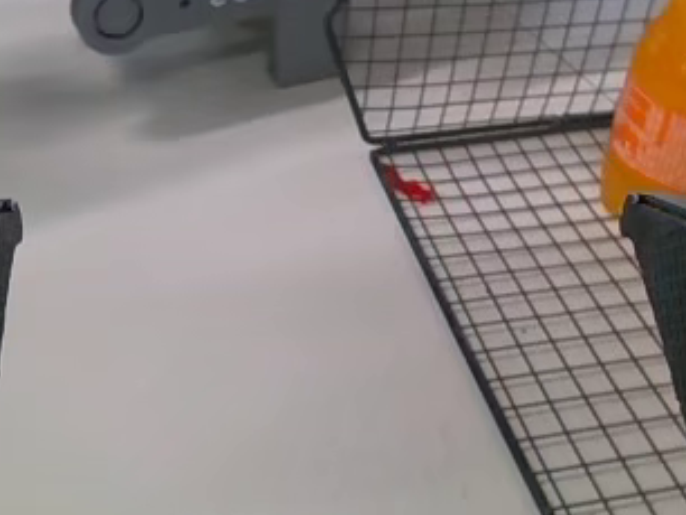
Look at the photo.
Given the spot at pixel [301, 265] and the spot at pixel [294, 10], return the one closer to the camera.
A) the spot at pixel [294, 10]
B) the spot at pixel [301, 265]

B

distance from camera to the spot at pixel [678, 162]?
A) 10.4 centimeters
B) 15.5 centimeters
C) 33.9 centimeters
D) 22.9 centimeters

C

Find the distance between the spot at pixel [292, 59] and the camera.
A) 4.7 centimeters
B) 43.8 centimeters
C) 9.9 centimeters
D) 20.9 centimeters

B

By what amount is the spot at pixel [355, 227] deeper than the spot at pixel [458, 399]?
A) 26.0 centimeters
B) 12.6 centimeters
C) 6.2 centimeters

C

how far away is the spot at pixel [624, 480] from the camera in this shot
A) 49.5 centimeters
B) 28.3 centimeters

B

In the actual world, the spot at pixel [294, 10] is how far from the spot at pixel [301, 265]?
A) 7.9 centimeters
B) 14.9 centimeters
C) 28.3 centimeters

B

